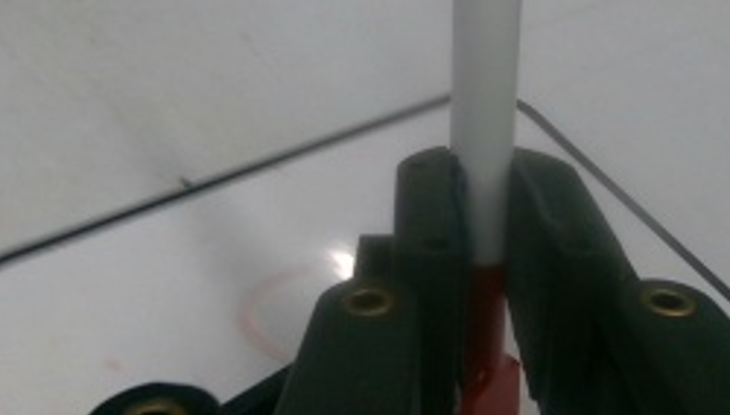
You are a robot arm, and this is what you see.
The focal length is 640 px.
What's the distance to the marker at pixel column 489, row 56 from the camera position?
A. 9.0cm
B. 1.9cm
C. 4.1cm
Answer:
A
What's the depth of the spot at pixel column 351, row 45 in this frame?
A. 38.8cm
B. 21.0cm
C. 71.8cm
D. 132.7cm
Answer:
B
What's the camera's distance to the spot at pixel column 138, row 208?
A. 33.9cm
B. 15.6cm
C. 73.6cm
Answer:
B
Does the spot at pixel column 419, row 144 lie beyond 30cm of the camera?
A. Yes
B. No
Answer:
B
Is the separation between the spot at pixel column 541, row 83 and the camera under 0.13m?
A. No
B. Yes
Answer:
A
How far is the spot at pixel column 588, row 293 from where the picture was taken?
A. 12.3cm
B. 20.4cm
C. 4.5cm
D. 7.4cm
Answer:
D
